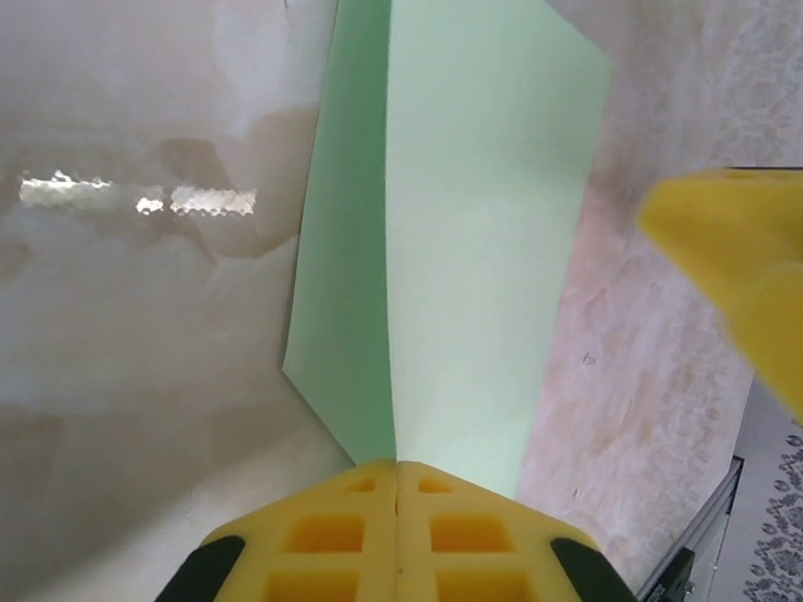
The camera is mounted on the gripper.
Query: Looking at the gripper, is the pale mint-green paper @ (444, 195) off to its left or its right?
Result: Relative to my fingers, the pale mint-green paper @ (444, 195) is on my right.
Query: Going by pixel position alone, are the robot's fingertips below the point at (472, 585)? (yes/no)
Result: No.
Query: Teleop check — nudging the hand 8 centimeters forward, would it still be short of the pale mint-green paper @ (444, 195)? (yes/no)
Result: No
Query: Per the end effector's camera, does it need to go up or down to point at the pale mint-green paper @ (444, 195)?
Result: Going by the hand-eye camera, the hand must shift toward the pale mint-green paper @ (444, 195) up.
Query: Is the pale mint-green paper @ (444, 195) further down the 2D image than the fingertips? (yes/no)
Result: No.
